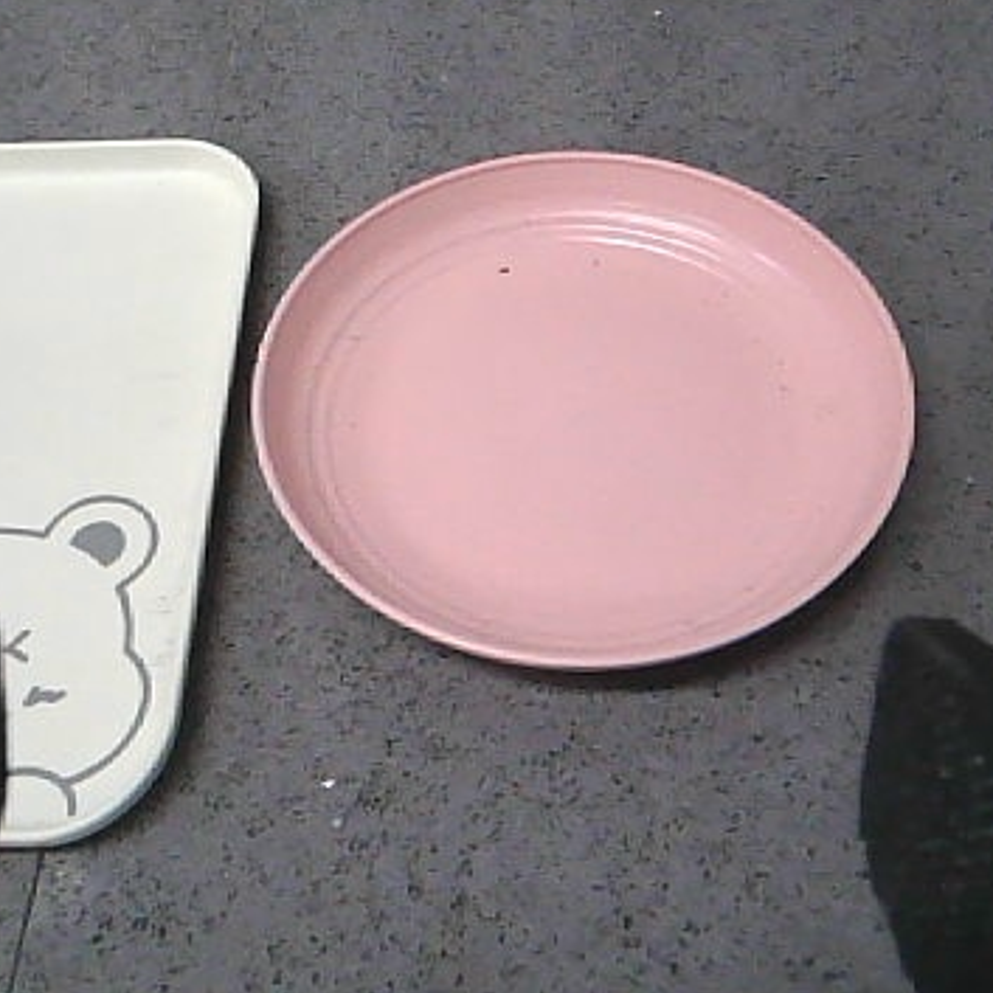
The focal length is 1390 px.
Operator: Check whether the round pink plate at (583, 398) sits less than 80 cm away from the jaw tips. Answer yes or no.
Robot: Yes.
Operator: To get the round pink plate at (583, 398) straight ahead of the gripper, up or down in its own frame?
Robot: Down.
